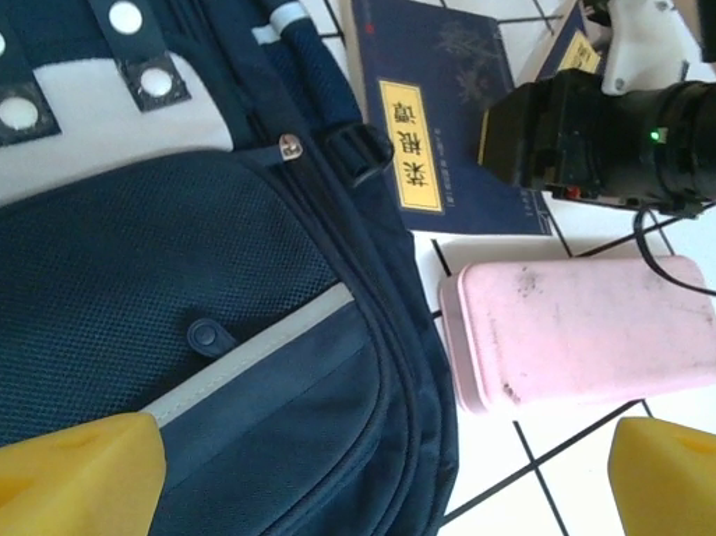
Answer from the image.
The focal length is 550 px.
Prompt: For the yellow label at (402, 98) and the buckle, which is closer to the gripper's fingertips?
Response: the buckle

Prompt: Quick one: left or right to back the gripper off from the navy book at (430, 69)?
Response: left

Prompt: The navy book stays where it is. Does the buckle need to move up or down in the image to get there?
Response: up

